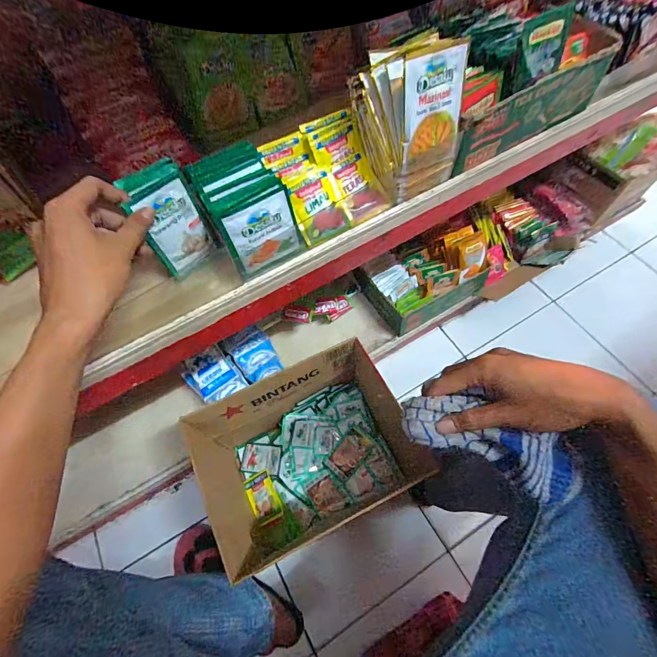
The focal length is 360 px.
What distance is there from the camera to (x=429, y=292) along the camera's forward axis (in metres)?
0.786

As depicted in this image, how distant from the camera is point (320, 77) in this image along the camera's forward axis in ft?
1.828

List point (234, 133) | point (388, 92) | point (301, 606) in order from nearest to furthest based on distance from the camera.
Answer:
1. point (388, 92)
2. point (234, 133)
3. point (301, 606)

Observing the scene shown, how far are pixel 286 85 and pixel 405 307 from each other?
1.518 ft

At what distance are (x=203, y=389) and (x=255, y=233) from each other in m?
0.445

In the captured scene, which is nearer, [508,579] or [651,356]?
[508,579]

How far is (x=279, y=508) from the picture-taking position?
0.719 metres

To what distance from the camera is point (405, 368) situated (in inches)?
38.15

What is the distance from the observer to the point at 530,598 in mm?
310

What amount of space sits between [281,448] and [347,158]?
1.859 feet

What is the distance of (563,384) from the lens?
27.6 cm

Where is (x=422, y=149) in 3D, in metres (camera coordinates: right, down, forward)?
(0.107, -0.204, 0.409)

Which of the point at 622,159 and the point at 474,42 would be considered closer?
the point at 474,42

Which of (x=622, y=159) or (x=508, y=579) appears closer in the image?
(x=508, y=579)

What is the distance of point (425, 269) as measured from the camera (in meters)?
0.829

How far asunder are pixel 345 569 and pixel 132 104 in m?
0.866

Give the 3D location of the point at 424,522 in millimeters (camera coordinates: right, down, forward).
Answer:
(191, 386, 714)

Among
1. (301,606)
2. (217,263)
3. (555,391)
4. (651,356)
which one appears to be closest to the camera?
(555,391)

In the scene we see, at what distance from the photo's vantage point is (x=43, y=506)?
0.828ft

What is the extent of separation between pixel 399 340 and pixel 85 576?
2.148 ft

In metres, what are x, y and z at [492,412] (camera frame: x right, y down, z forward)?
(0.144, 0.074, 0.314)

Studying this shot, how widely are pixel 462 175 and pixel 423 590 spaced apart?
0.708 meters

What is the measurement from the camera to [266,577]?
0.691m
